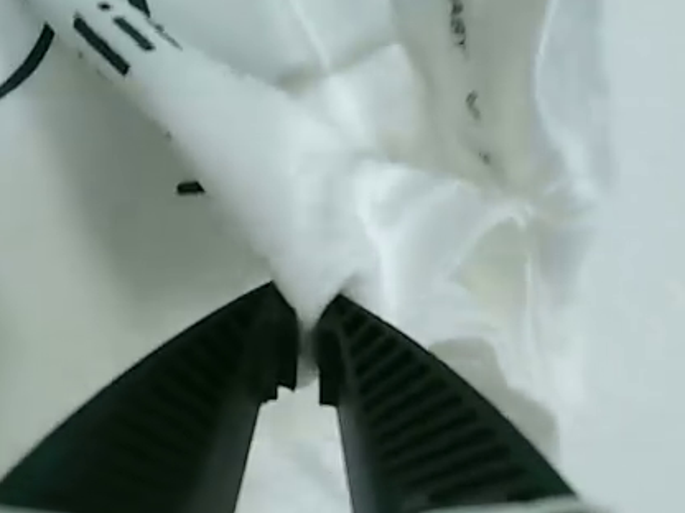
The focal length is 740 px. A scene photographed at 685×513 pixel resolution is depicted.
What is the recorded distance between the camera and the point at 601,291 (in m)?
0.248

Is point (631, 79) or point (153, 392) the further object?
point (631, 79)

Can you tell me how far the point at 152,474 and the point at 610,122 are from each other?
0.201 meters

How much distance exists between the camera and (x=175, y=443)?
97mm

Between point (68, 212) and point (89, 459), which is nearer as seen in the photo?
point (89, 459)

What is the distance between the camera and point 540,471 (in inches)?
3.61

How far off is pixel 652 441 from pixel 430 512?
0.193 meters

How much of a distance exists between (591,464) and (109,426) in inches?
7.61

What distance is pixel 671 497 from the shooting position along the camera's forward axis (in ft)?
0.830

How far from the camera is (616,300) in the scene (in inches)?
9.81

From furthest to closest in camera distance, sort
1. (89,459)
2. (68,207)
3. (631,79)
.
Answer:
1. (631,79)
2. (68,207)
3. (89,459)

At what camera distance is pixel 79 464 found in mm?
91

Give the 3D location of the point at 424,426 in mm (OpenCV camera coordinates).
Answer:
(11, 22, 100)

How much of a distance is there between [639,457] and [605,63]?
0.431 feet

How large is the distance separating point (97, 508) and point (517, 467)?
4.9 cm

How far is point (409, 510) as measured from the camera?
86 millimetres

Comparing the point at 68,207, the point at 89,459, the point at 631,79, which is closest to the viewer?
the point at 89,459

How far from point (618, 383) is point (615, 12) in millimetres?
124

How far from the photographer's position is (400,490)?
0.296 feet

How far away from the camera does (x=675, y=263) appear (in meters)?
0.252

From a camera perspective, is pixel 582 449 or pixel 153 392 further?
pixel 582 449

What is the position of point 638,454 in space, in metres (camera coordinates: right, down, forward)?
(0.097, 0.065, 0.251)

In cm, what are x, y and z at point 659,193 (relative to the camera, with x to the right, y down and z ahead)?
(10.7, -2.1, 25.0)
